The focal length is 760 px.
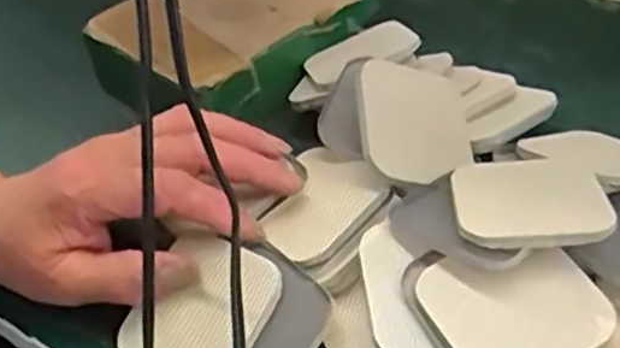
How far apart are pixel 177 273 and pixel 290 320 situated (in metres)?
0.054

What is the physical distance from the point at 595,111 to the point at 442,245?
16.7 cm

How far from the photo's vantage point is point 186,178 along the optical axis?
0.346 meters

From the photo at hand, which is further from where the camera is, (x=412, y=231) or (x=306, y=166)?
(x=306, y=166)

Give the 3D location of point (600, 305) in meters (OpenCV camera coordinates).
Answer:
(0.116, 0.053, 0.294)

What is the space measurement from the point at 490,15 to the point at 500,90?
127mm

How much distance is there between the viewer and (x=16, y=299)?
1.249ft

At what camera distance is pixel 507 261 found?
0.297m

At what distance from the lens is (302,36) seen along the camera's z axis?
471mm

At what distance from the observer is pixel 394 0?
0.552 meters

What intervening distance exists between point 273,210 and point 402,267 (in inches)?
3.12

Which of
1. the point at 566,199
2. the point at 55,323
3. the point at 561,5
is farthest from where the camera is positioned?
the point at 561,5

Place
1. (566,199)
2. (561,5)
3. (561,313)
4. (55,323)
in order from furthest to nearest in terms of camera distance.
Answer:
1. (561,5)
2. (55,323)
3. (566,199)
4. (561,313)

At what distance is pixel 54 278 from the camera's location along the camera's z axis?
0.346 metres

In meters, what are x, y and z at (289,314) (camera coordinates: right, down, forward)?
(-0.008, 0.061, 0.334)

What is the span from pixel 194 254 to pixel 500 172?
14.5 centimetres

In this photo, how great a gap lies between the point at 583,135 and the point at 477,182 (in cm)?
9.7

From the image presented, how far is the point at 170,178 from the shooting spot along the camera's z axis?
342 mm

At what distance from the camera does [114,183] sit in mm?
338

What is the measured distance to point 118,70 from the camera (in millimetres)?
487

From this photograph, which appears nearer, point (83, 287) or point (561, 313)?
point (561, 313)

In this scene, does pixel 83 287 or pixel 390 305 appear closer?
pixel 390 305

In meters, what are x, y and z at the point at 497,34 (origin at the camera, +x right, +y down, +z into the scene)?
(0.129, -0.096, 0.508)
